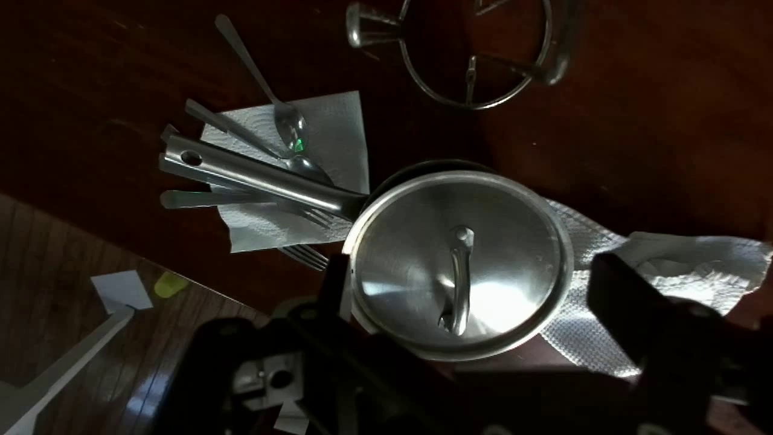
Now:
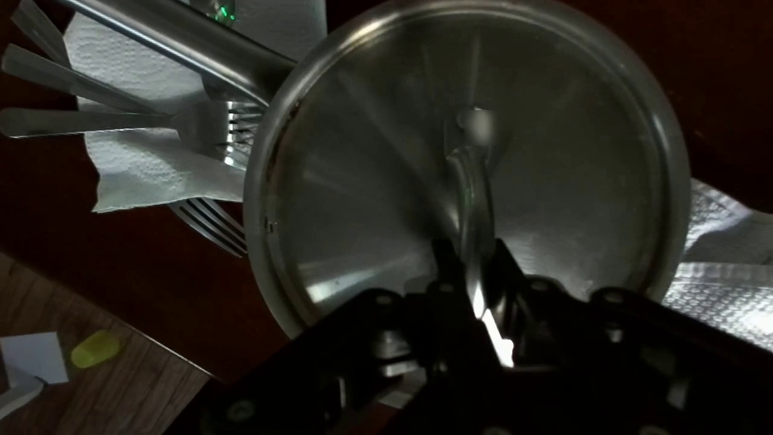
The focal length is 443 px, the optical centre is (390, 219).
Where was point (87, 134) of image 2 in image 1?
[219, 206]
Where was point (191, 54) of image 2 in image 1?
[299, 197]
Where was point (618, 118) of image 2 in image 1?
[531, 227]
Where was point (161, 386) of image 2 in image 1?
[228, 306]
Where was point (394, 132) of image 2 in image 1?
[415, 240]
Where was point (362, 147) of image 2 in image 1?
[399, 247]
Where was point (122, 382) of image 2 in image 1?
[196, 305]
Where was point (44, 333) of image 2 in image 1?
[126, 272]
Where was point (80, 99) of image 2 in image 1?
[211, 185]
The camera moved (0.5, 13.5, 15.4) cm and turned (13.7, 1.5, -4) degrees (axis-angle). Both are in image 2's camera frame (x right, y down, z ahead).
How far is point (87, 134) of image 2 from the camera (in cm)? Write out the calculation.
Match in image 1: (219, 206)
Lens distortion: small
Without the rotation = (219, 206) rotated by (-13.7, -1.5, 4) degrees = (200, 301)
Shift in y = 301 - 134 = 167 px
Pixels from centre = 301 - 219 = 82 px
Depth = (focal length * move down - pixels from centre * move ahead) / shift = (443 * 13.5 - 82 * 15.4) / 167 = (5980.5 - 1262.8) / 167 = 4717.7 / 167 = 28.2 cm
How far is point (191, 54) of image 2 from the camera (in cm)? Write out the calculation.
Match in image 1: (299, 197)
Lens distortion: small
Without the rotation = (299, 197) rotated by (-13.7, -1.5, 4) degrees = (283, 297)
Shift in y = 297 - 54 = 243 px
Pixels from centre = 297 - 219 = 78 px
Depth = (focal length * move down - pixels from centre * move ahead) / shift = (443 * 13.5 - 78 * 15.4) / 243 = (5980.5 - 1201.2) / 243 = 4779.3 / 243 = 19.7 cm
